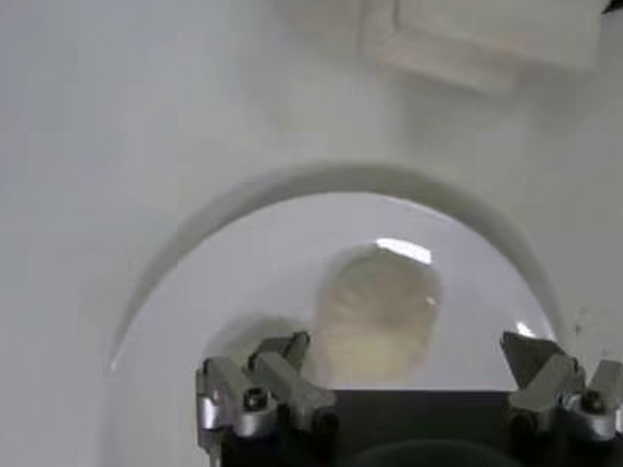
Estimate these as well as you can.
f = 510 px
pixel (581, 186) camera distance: 36.3 centimeters
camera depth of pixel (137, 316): 34.0 centimeters
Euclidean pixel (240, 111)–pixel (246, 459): 26.5 centimeters
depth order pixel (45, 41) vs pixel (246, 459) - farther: pixel (45, 41)
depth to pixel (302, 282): 34.7 centimeters
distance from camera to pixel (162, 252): 35.6 centimeters
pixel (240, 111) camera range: 35.8 centimeters
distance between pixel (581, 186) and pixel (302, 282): 22.2 centimeters
